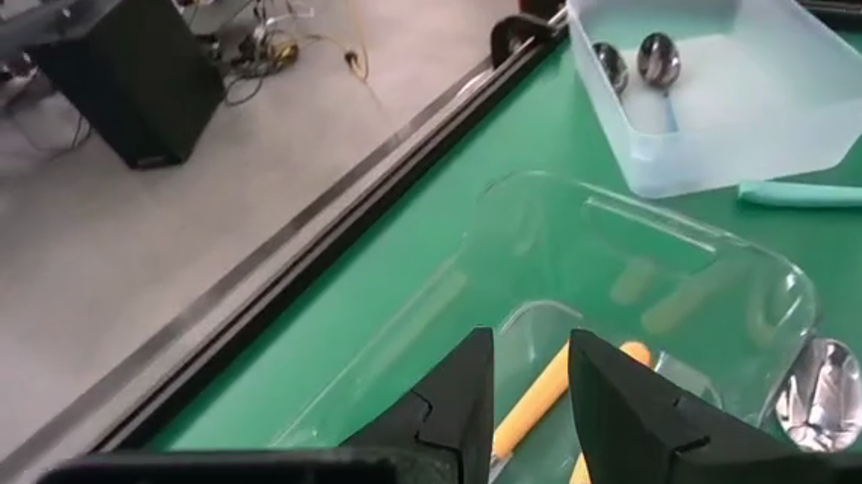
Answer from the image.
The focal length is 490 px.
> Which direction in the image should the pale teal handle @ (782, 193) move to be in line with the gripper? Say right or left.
left
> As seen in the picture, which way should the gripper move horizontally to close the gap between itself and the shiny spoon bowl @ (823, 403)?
right
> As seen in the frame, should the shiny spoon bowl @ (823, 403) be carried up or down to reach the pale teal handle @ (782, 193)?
up
